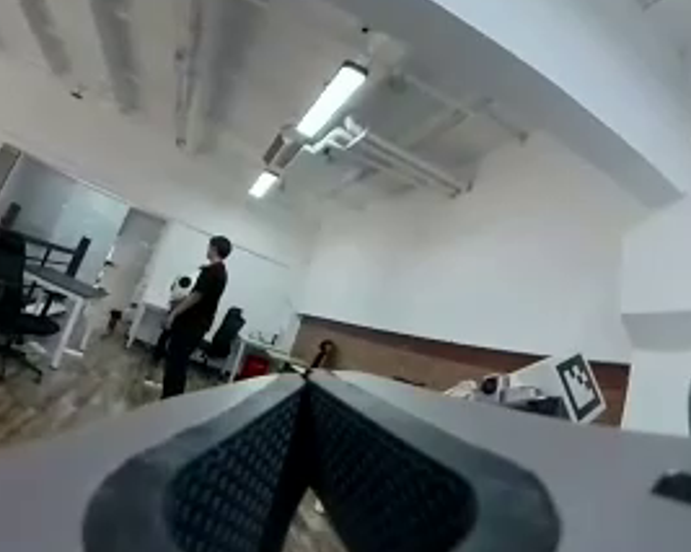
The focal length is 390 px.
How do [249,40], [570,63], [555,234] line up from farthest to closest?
[249,40]
[555,234]
[570,63]

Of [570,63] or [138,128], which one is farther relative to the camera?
[138,128]

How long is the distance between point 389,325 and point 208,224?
10.603ft

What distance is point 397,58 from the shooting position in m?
2.436

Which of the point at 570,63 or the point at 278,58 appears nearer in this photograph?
the point at 570,63

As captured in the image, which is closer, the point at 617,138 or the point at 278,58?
the point at 617,138

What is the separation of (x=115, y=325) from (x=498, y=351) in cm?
543.5

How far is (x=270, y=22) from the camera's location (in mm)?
2819

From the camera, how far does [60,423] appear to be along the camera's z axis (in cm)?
221.3

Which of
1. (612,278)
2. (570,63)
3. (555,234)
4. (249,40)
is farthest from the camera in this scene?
(249,40)

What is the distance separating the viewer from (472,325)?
288.8cm

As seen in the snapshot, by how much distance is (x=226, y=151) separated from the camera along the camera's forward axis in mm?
5627

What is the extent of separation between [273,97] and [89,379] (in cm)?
347.0

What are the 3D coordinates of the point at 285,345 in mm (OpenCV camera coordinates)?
(-881, 1073, 5997)

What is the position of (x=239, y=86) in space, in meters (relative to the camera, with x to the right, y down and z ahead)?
(-1.187, -2.116, 3.952)

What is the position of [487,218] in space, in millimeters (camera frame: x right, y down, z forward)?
(1142, -423, 3073)

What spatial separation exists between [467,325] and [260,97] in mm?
3215

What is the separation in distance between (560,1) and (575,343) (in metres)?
1.694

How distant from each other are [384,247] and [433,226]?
34.94 inches

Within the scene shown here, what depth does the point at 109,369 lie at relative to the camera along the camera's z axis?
3.831 m

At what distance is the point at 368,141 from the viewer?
311.8 centimetres

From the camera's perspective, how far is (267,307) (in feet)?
19.263

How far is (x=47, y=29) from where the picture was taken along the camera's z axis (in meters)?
3.707
